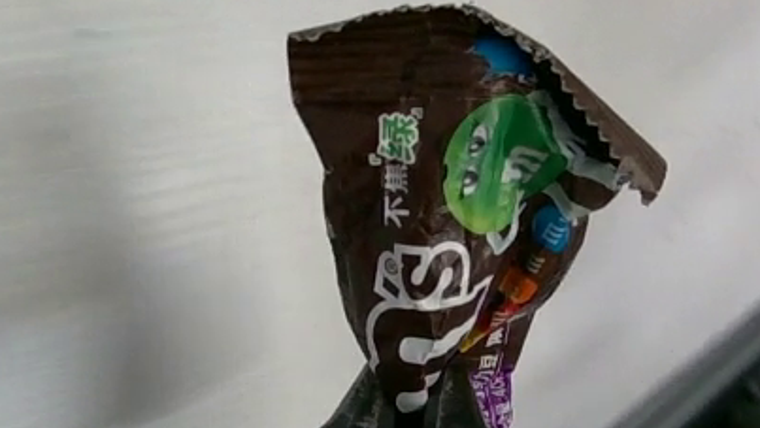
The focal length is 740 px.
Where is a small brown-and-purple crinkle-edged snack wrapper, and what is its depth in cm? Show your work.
Pixel: (468, 151)
Endpoints: (349, 319), (522, 34)
Size in the image = √((522 − 349)² + (319 − 34)²) = 333 px
Actual size ≈ 4.9 cm
Distance from the camera = focal length × actual size / size in the image = 740 × 4.9 / 333 = 10.9 cm
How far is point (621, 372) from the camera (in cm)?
41.5
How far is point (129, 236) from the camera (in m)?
0.179
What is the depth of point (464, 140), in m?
0.103
